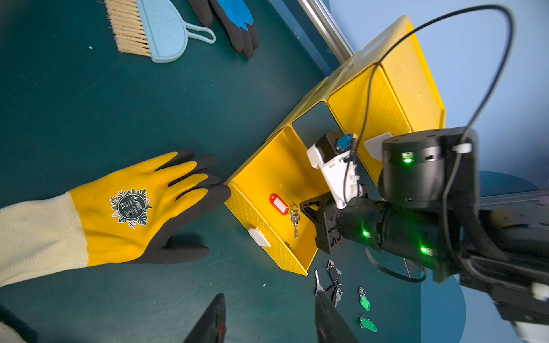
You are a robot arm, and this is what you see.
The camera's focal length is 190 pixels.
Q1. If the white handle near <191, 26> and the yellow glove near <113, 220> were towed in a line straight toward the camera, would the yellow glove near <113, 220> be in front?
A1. yes

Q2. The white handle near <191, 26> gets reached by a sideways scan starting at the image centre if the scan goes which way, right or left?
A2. left

